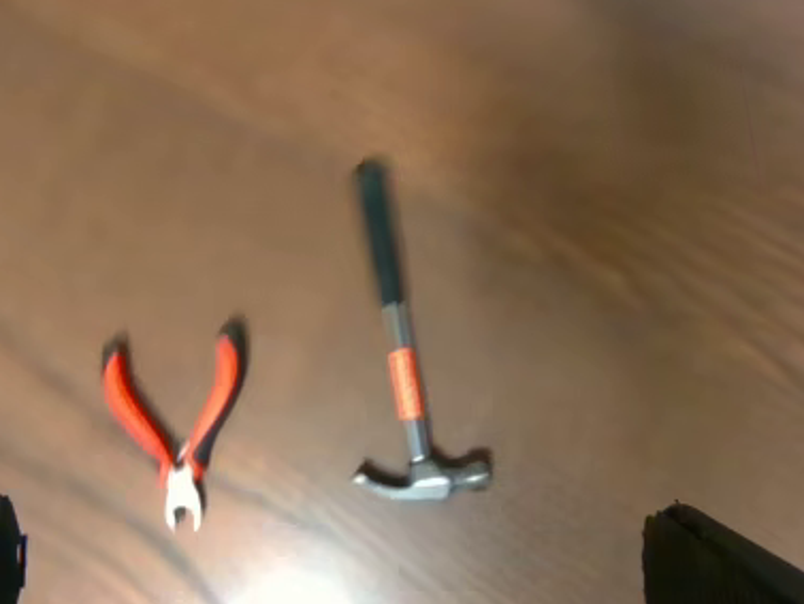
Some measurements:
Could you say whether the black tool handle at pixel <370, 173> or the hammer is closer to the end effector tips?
The hammer.
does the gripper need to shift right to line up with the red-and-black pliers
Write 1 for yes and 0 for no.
0
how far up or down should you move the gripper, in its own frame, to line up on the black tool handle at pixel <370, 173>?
Down by 3.9 cm.
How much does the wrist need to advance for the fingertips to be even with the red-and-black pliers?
22.4 cm.
